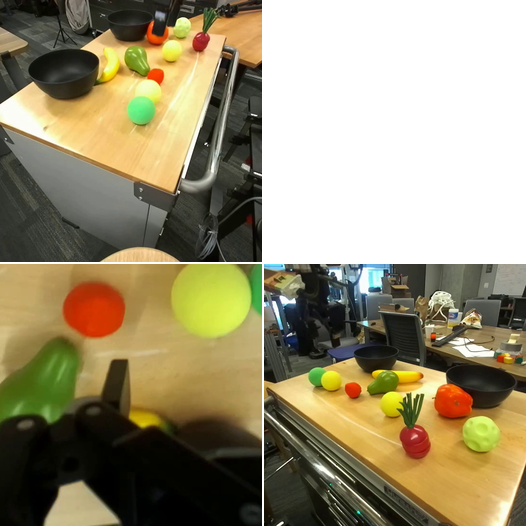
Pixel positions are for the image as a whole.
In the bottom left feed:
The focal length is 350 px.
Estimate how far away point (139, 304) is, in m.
0.294
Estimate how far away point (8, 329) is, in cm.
28.6
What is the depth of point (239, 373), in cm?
34.0
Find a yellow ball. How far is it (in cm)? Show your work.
Position in the image: (211, 297)
Endpoints: (170, 298), (251, 298)
Size in pixels = 251 - 170 = 81 px
Actual size ≈ 6.1 cm
Distance from the camera = focal length * actual size / size in pixels = 350 * 6.1 / 81 = 26.4 cm
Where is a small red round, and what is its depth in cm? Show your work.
Position in the image: (94, 309)
Endpoints: (62, 309), (125, 309)
Size in pixels = 125 - 62 = 63 px
Actual size ≈ 4.7 cm
Distance from the camera = focal length * actual size / size in pixels = 350 * 4.7 / 63 = 26.1 cm
